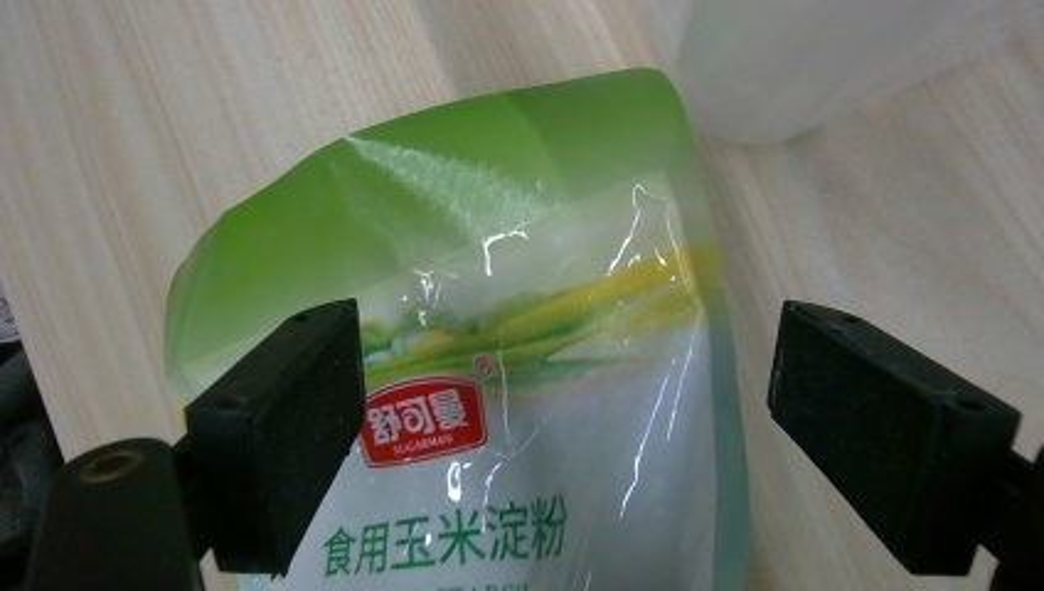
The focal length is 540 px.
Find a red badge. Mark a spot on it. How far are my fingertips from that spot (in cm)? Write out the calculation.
Where the fingertips would meet: at (563, 326), depth ≈ 11.2 cm
Red badge: at (424, 417), depth ≈ 12.1 cm
Ahead = object depth − fingertip depth = 12.1 − 11.2 = 0.9 cm
Right of the fingertips ≈ -3.1 cm
Down from the fingertips ≈ 2.1 cm
Distance = √(ahead² + right² + down²) = √(0.9² + (-3.1)² + 2.1²) = 3.9 cm
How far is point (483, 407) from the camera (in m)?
0.12
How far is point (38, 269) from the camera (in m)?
0.17
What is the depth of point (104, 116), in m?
0.17
